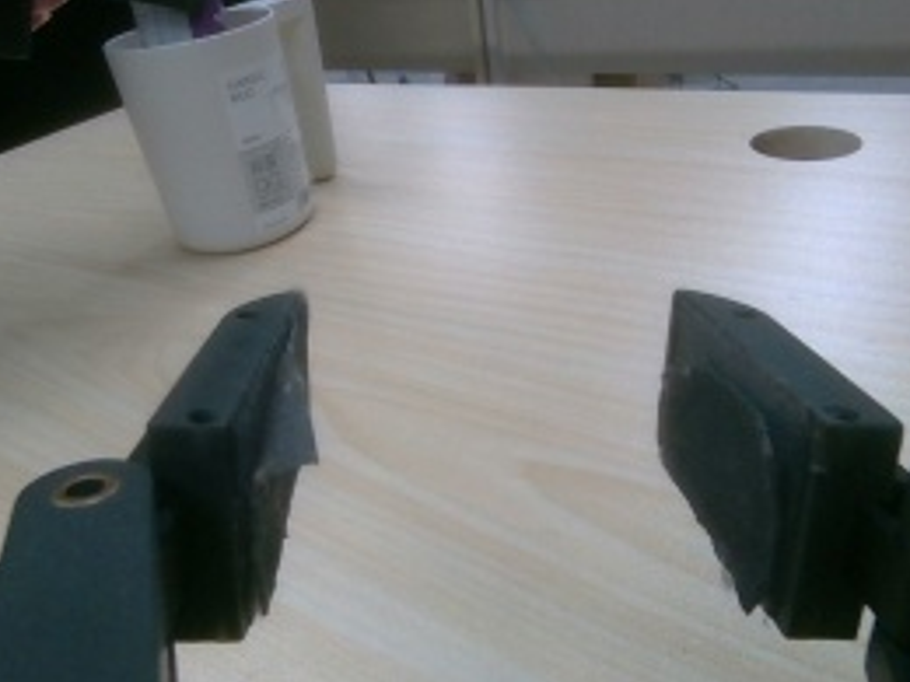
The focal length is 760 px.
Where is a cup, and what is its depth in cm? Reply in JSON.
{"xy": [204, 89], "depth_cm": 31.3}
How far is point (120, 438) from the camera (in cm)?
24.5
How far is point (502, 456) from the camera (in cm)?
21.2
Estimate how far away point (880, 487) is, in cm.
7.2
